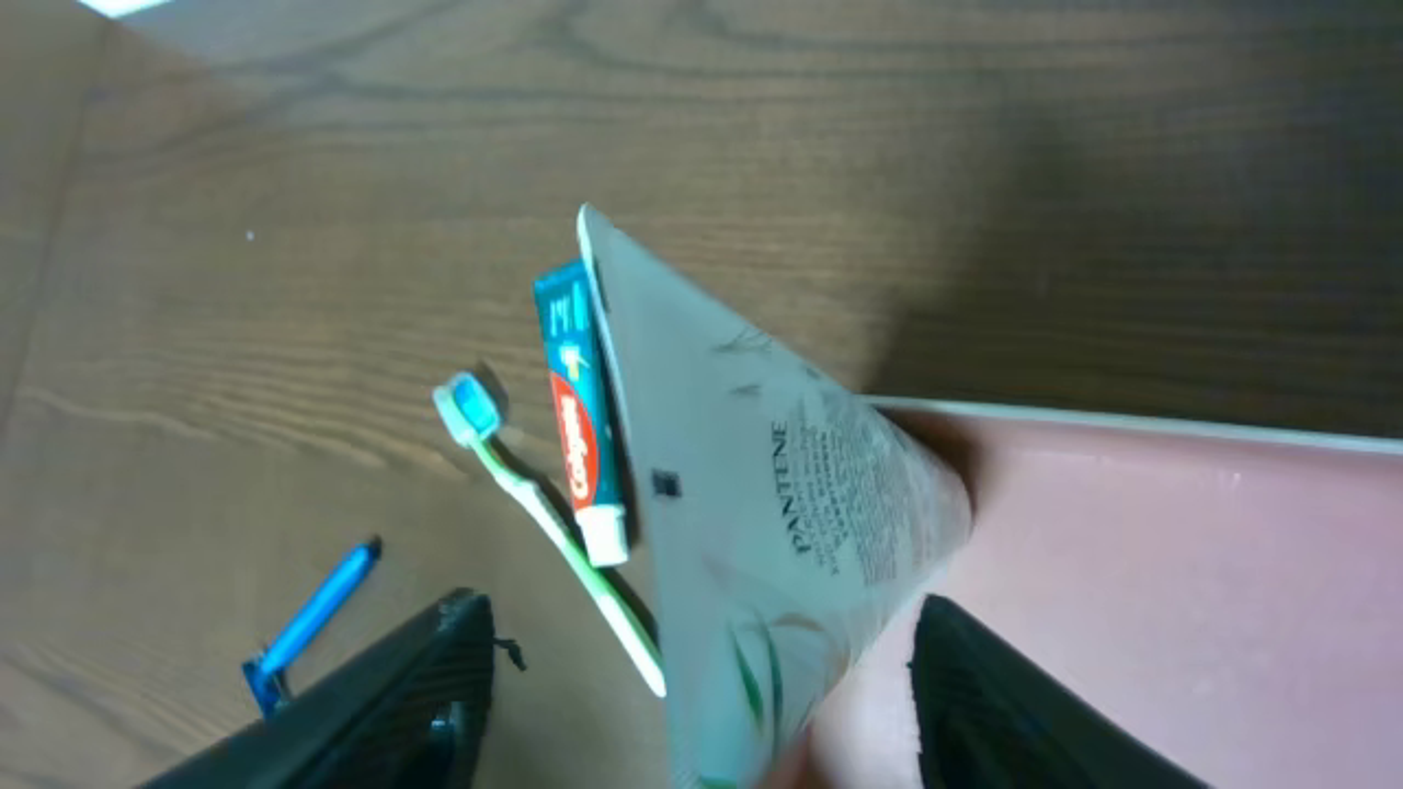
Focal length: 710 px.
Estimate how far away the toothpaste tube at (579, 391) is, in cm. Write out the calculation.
Actual span ~ 14.4 cm
Endpoints: (559, 271), (608, 565)
Apparent span = sqrt((608 - 559)**2 + (565 - 271)**2) = 298 px
Depth = focal length * actual span / apparent span = 710 * 14.4 / 298 = 34.3 cm
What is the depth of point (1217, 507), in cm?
23.0
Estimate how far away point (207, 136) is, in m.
0.527
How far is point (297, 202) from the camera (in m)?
0.467
